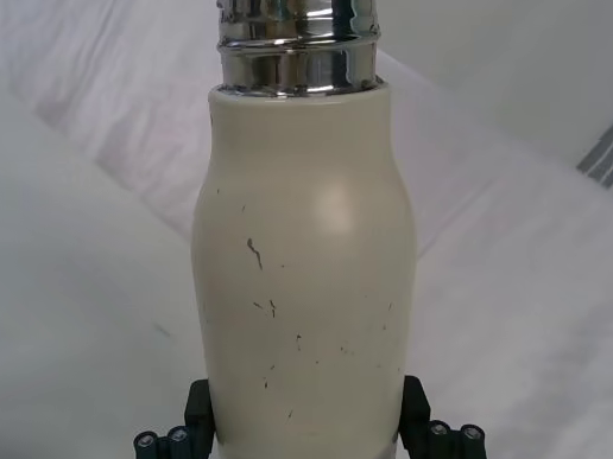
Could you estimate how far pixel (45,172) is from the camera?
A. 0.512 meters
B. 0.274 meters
A
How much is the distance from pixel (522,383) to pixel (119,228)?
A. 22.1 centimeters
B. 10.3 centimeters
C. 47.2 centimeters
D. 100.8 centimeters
C
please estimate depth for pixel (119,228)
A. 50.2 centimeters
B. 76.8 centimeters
A
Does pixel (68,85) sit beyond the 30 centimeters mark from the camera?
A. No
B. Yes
B
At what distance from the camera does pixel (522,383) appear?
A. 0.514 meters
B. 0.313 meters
A
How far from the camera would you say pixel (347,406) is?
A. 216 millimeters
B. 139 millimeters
B
